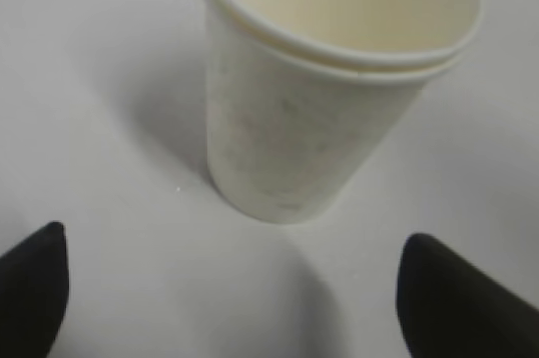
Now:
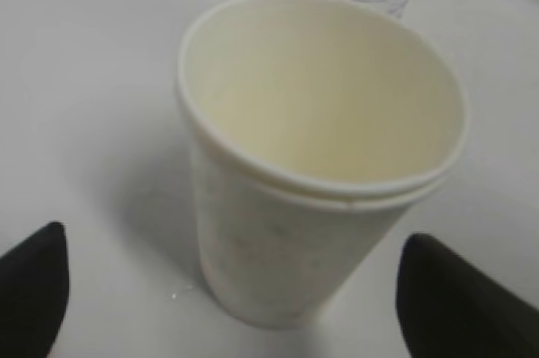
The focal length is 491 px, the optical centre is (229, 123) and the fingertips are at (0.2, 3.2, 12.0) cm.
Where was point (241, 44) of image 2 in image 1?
out of view
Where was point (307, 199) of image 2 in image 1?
[322, 67]
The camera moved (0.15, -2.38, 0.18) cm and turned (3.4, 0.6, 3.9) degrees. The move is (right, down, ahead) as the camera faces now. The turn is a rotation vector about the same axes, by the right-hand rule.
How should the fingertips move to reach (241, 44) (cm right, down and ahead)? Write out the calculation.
In image 1: out of view, so can't triangulate
Depth by eye ≈ 14.5 cm
Right of the camera = (x - centre x) × depth / focal length = (241 - 229) × 14.5 / 491 = 0.4 cm
Down from the camera = (y - centre y) × depth / focal length = (44 - 123) × 14.5 / 491 = -2.3 cm
Offset = (right, down, depth) - fingertips = (0.4, -2.3, 14.5) - (0.2, 3.2, 12.0) = (0.2, -5.5, 2.5) cm
Between the fingers? no
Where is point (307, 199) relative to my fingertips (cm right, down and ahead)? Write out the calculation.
In image 1: (322, 67)
Lens distortion: small
Without the rotation = (322, 67) rotated by (-3.4, -0.6, -3.9) degrees = (313, 90)
Disparity in y = 90 - 199 = -109 px
Pixels from centre = 90 - 123 = -33 px
Depth = (focal length × move down - pixels from centre × move ahead) / disparity = (491 × (-2.38) - (-33) × 0.18) / (-109) = (-1168.58 - (-5.94)) / (-109) = -1162.64 / (-109) = 10.7 cm
Right of the camera = (x - centre x) × depth / focal length = (307 - 229) × 10.7 / 491 = 1.7 cm
Down from the camera = (y - centre y) × depth / focal length = (199 - 123) × 10.7 / 491 = 1.7 cm
Offset = (right, down, depth) - fingertips = (1.7, 1.7, 10.7) - (0.2, 3.2, 12.0) = (1.5, -1.5, -1.3) cm
Between the fingers? no
